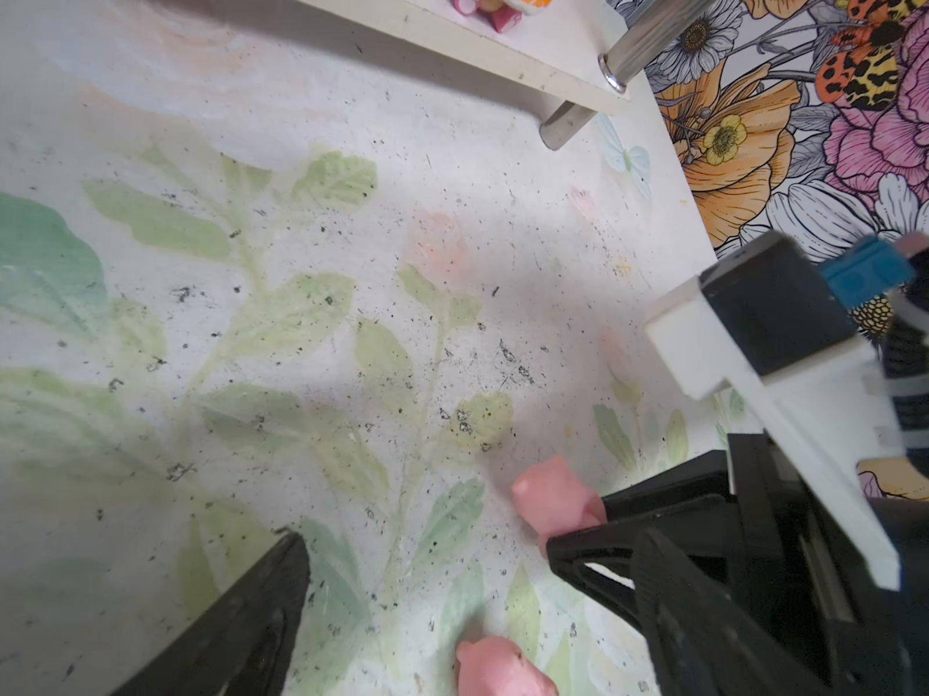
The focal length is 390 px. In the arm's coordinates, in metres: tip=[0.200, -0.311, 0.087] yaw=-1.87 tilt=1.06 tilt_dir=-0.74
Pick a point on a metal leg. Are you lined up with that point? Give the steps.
Metal leg: pixel (645, 32)
Where the gripper would land if lowered straight down: (350, 552)
Error right in the picture ≈ 0.125 m
Error up in the picture ≈ 0.291 m
Picture right, in the arm's axes = (cos(yaw), sin(yaw)) = (cos(-1.87), sin(-1.87)) = (-0.295, -0.956)
Picture up, in the arm's axes = (-sin(yaw), cos(yaw)) = (0.956, -0.295)
Move = error right × picture right + error up × picture up = 0.125 × (-0.295, -0.956) + 0.291 × (0.956, -0.295) = (0.241, -0.205) m
Target = tip + move = (0.200, -0.311) + (0.241, -0.205) = (0.441, -0.516) m
Distance to move = √(0.241² + (-0.205)²) = 0.316 m
Lined up (within 0.02 m)? 0.316 ≥ 0.02, so no
